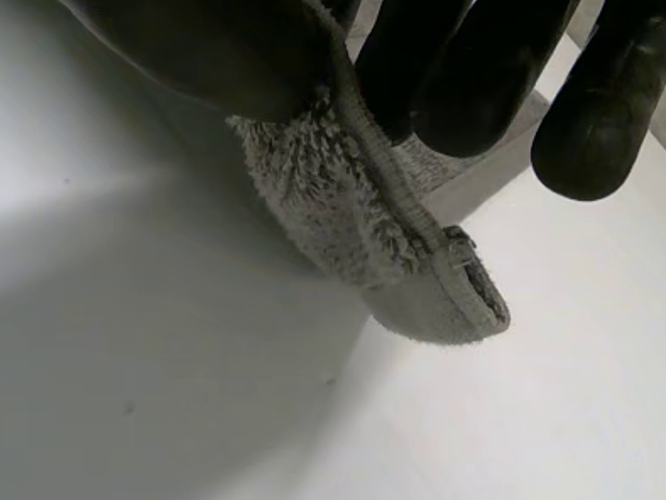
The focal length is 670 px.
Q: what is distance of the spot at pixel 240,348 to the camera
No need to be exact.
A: Around 8 in.
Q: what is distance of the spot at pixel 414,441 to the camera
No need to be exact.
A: Around 8 in.
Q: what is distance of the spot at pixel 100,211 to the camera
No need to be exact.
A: Around 8 in.
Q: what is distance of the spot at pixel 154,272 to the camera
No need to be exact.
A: Around 8 in.
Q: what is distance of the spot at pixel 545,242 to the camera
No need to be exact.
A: Around 14 in.
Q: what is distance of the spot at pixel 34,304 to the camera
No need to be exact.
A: Around 7 in.
